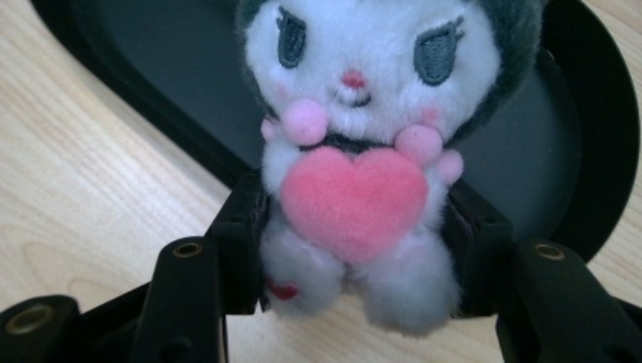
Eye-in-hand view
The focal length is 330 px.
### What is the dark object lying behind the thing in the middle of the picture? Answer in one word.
tray

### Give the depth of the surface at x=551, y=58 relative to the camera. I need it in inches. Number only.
6.4

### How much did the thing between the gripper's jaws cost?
I can't tell its price from the photo.

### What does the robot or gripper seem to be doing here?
gripping a plush toy

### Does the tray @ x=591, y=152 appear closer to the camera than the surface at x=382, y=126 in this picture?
No.

